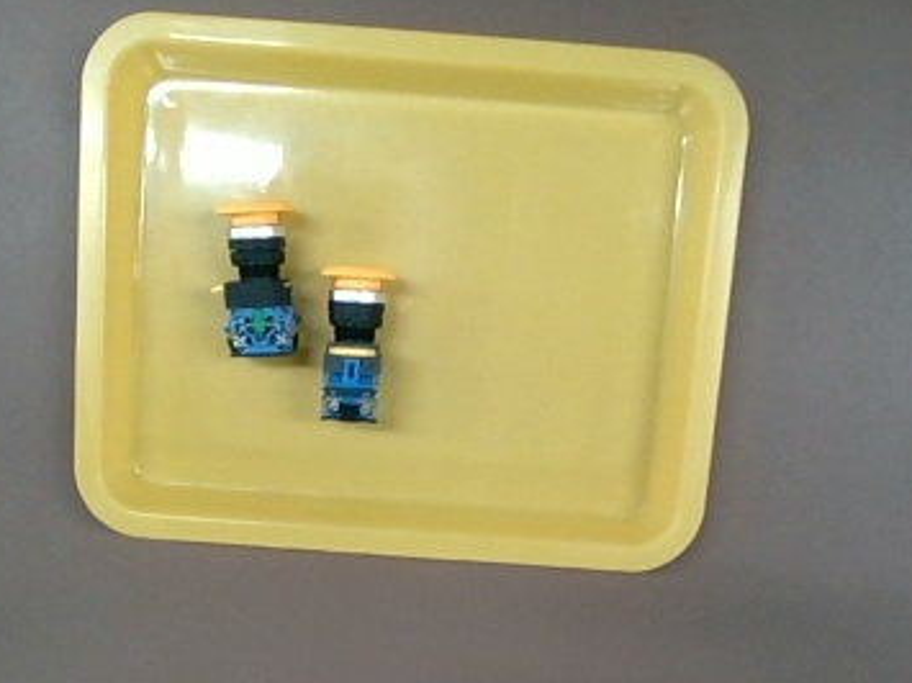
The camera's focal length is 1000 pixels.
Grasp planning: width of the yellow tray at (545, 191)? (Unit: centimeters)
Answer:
Approximately 33.3 centimeters.
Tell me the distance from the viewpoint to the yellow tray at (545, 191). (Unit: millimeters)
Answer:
Looks like 526 millimeters.
